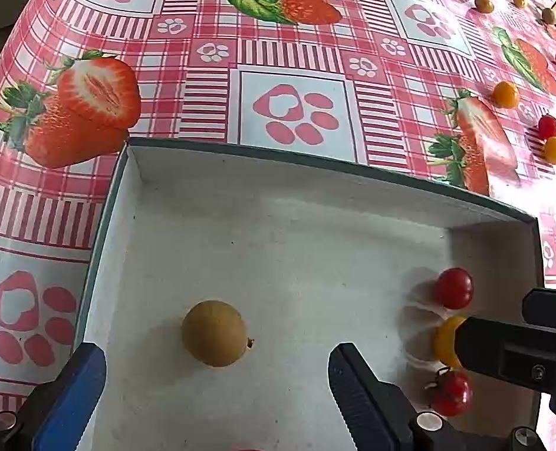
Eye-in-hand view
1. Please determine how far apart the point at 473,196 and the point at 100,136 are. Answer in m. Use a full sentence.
Measured in 3D, the distance from the point at 473,196 to the point at 100,136 is 0.195 meters.
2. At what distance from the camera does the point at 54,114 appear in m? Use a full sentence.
The point at 54,114 has a depth from the camera of 0.167 meters.
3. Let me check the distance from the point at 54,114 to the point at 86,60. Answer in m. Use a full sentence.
The point at 86,60 lies at a distance from the point at 54,114 of about 0.047 meters.
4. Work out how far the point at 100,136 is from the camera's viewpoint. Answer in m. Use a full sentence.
The point at 100,136 is at a depth of 0.177 meters.
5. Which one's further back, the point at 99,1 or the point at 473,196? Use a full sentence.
Between the point at 99,1 and the point at 473,196, the one lying at greater depth is the point at 99,1.
